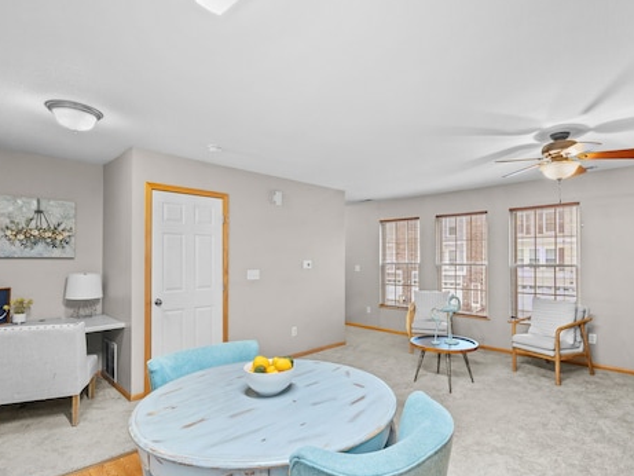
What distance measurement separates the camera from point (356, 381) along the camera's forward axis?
5.73 feet

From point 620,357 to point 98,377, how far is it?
6.23 metres

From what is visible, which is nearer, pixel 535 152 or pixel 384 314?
pixel 535 152

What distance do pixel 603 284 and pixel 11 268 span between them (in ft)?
22.0

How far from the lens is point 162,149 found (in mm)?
3765

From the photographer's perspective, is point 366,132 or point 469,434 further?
point 366,132

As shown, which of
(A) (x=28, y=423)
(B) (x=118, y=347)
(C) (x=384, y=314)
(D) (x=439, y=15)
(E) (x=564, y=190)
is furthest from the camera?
(C) (x=384, y=314)

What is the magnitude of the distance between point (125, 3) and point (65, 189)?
125 inches

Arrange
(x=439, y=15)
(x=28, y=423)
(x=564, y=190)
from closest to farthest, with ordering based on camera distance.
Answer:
(x=439, y=15) < (x=28, y=423) < (x=564, y=190)

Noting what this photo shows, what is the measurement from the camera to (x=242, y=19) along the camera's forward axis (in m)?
1.77

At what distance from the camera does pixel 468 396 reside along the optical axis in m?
3.44

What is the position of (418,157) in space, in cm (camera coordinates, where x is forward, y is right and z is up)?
(394, 113, 87)

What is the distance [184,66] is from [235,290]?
2730 millimetres

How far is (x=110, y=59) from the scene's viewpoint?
215 centimetres

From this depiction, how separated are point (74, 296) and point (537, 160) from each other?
4.99 metres

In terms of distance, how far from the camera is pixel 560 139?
124 inches

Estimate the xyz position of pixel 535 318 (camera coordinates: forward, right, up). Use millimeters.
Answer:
(4496, 2878, -1059)

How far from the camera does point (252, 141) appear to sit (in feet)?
11.5

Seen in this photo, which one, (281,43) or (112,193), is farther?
(112,193)

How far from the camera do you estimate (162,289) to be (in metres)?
3.82

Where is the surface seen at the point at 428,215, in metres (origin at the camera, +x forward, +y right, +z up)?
(6.19, 1.96, 0.38)

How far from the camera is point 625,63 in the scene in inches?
77.7

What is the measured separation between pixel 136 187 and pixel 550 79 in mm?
3563
